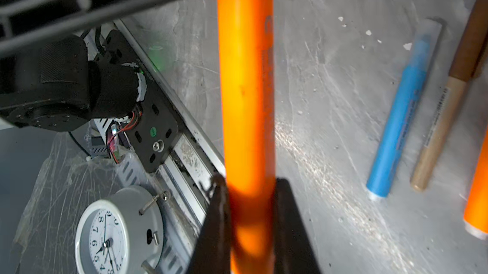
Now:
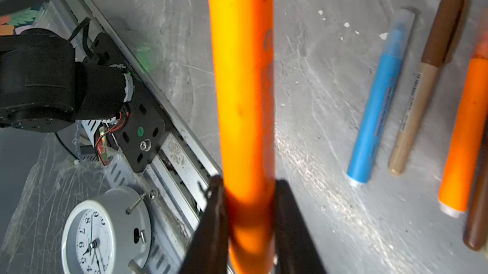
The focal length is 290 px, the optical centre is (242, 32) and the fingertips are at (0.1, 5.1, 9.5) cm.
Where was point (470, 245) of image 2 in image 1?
out of view
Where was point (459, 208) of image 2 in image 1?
[486, 230]
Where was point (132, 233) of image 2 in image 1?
[145, 234]
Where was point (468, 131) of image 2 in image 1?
out of view
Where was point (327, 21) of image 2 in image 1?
[347, 28]
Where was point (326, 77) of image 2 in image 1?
[345, 85]
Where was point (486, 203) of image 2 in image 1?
out of view
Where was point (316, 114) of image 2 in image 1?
[334, 123]
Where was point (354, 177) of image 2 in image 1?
[373, 190]
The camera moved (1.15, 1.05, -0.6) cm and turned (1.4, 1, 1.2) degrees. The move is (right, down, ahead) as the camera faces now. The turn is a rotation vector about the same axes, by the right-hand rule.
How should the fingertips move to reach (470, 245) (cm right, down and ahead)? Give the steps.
In image 1: out of view, so can't triangulate
Estimated depth ≈ 18.1 cm
Right of the camera ≈ 14.2 cm
Down from the camera ≈ 12.5 cm
Offset = (right, down, depth) - fingertips = (14.2, 12.5, 18.1) - (0.1, 5.1, 9.5) = (14.1, 7.4, 8.6) cm
Between the fingers? no
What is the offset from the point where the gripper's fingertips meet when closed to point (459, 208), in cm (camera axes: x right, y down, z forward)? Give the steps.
In image 1: (486, 230)
Lens distortion: small
Without the rotation = (486, 230) rotated by (-1.4, -1, -1.2) degrees = (486, 232)
Parallax in x = 486 - 459 = 27 px
Pixels from centre = 486 - 242 = 244 px
Depth = (focal length · move right - pixels from centre · move ahead) / parallax = (290 · 1.15 - 244 · (-0.6)) / 27 = (333.5 - (-146.4)) / 27 = 479.9 / 27 = 17.8 cm
Right of the camera ≈ 13.3 cm
Down from the camera ≈ 10.1 cm
Offset = (right, down, depth) - fingertips = (13.3, 10.1, 17.8) - (0.1, 5.1, 9.5) = (13.2, 5.0, 8.3) cm
Between the fingers? no
